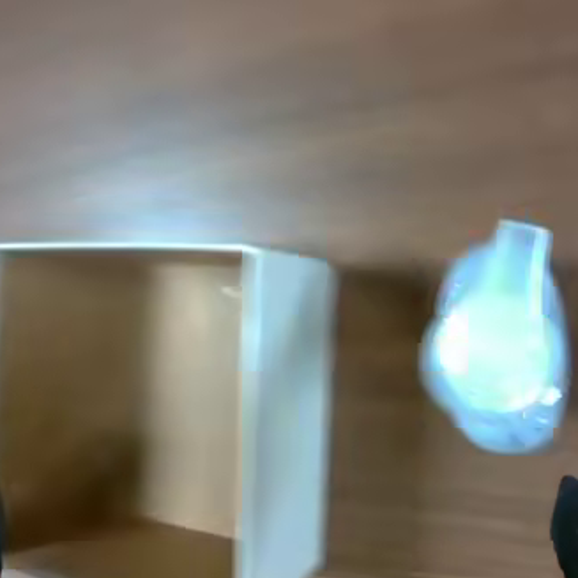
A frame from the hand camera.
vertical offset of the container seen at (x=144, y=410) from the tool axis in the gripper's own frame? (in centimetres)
18.8 down
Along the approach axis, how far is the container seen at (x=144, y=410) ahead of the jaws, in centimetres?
28.1
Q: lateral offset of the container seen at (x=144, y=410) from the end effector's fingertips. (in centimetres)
11.4 to the left
